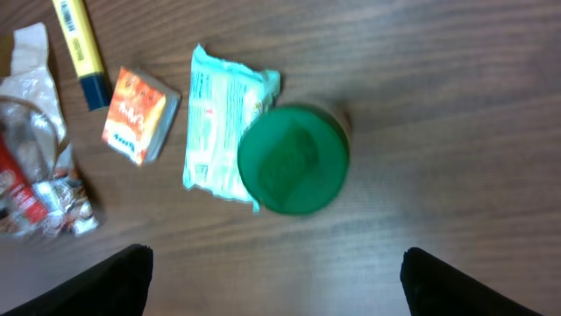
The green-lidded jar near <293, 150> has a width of 6.5 cm.
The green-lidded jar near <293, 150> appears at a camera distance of 16.2 cm.
